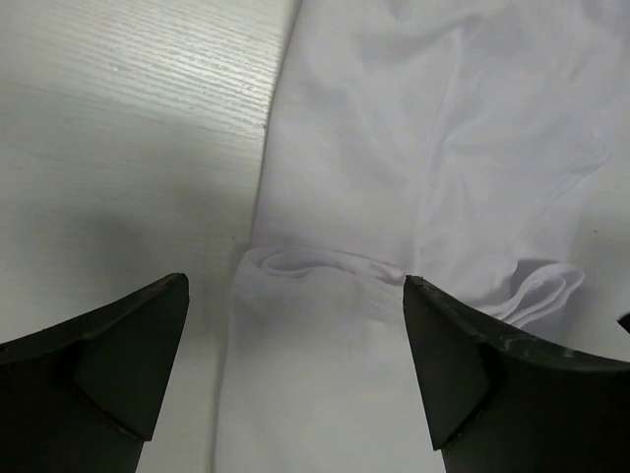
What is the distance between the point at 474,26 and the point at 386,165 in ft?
0.304

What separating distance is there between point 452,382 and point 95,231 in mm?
176

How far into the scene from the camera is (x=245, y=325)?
0.232 m

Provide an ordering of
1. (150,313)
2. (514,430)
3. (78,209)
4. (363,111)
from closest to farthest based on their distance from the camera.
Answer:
(514,430)
(150,313)
(78,209)
(363,111)

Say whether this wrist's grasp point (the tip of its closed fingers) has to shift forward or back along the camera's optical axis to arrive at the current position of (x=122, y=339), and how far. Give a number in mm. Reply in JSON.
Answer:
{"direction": "back", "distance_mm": 50}

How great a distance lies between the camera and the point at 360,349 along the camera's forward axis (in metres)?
0.262

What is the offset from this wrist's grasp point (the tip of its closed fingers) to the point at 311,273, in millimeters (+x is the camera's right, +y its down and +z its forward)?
(8, 3, 85)

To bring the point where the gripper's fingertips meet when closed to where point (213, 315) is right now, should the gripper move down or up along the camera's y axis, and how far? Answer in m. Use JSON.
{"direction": "down", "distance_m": 0.027}

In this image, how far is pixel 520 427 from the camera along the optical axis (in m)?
0.067

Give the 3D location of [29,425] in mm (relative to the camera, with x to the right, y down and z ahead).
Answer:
(-49, 33, 67)

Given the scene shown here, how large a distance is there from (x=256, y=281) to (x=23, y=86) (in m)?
0.144

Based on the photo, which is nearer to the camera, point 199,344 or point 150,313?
point 150,313

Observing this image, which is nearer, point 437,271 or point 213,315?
point 213,315

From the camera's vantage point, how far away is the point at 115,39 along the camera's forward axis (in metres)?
0.172

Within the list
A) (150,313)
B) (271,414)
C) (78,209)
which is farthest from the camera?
(271,414)

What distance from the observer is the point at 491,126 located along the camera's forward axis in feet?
0.790

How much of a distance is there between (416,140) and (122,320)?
0.622 feet

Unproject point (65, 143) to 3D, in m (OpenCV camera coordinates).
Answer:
(-0.112, -0.045, 0.178)

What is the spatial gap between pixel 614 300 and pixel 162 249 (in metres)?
0.363

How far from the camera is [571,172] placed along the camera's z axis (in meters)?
0.271

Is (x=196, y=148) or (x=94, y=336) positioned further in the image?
(x=196, y=148)

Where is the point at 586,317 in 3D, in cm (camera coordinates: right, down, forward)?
(23.5, 6.5, 32.2)

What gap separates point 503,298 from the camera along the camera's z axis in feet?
0.943

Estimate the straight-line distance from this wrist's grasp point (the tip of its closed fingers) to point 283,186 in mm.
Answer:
79

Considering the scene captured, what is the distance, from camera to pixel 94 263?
0.197 metres

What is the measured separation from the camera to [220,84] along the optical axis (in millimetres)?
189

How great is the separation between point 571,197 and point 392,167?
15.0 cm
